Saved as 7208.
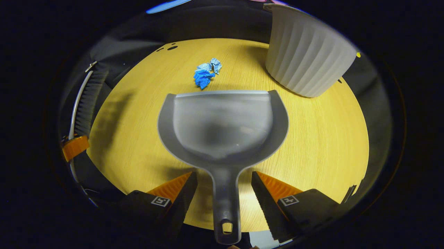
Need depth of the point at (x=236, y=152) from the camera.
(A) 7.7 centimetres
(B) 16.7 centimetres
B

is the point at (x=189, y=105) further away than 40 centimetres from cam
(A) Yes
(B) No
B

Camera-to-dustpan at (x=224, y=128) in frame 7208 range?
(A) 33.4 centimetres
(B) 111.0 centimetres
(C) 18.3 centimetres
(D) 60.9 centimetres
C

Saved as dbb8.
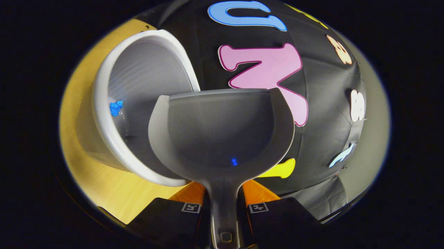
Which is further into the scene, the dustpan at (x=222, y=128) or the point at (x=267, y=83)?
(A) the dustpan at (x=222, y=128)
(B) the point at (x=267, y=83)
B

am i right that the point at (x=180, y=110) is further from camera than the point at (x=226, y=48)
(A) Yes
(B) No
B

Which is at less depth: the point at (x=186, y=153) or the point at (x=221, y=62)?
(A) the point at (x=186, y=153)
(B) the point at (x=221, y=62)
A

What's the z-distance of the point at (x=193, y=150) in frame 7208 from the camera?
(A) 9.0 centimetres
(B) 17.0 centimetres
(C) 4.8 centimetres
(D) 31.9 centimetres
B

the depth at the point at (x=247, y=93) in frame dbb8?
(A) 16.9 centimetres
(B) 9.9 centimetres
A

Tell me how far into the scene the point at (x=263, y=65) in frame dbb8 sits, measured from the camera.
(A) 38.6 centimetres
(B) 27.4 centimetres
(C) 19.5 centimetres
B

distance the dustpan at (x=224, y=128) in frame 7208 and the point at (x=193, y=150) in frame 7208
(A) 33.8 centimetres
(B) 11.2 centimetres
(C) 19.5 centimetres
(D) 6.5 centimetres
D

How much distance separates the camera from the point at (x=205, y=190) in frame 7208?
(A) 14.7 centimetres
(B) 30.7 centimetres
A

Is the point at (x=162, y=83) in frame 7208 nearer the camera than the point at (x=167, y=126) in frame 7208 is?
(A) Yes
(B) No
B

